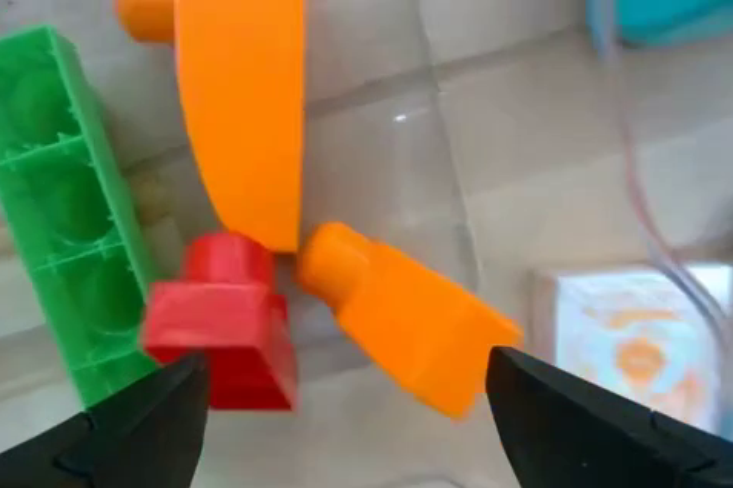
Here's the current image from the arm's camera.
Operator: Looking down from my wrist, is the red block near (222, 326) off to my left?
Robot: yes
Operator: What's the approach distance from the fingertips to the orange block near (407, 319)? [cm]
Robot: ~4.2 centimetres
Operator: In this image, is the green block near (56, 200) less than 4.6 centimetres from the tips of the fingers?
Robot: no
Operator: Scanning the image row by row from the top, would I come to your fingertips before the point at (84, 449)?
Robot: yes
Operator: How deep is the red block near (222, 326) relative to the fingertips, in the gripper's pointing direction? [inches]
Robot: ~0.9 inches
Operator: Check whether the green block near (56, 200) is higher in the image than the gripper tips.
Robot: yes
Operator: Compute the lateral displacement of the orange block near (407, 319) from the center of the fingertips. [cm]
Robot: right 2.0 centimetres
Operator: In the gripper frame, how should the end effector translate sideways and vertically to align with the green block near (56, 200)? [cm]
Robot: left 8.8 centimetres, up 2.6 centimetres
